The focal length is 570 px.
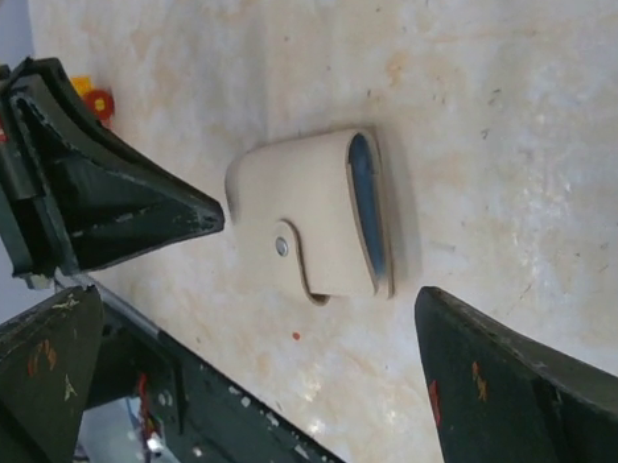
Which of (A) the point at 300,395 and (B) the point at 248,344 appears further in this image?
(B) the point at 248,344

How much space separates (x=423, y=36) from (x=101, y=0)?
1.168 ft

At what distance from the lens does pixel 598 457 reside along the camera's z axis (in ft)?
0.235

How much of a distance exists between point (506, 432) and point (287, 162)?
0.630 ft

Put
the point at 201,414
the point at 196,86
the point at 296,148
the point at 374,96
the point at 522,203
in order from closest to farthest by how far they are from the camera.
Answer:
the point at 522,203 < the point at 374,96 < the point at 296,148 < the point at 196,86 < the point at 201,414

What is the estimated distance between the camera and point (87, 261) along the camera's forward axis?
28.8cm

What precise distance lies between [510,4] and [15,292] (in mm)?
754

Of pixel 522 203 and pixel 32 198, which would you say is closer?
pixel 522 203

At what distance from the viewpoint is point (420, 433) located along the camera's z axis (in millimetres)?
268

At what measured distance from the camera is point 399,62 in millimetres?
235

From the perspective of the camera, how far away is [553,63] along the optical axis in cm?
18.6

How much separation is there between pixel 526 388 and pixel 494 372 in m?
0.012

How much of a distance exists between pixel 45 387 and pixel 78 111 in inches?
7.63

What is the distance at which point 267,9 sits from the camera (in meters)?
0.295

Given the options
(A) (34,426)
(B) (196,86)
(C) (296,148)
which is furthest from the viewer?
(B) (196,86)

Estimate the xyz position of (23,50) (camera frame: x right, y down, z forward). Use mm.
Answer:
(-364, -230, 694)

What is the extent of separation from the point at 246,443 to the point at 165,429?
0.148 metres

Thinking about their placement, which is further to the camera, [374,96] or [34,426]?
[374,96]

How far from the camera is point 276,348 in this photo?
353mm

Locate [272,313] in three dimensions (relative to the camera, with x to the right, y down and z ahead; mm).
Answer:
(-23, 50, 348)

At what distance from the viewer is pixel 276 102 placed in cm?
30.4

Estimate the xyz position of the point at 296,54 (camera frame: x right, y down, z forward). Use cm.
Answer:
(-0.7, -8.9, 28.4)

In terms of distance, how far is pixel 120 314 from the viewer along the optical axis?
57.5 cm
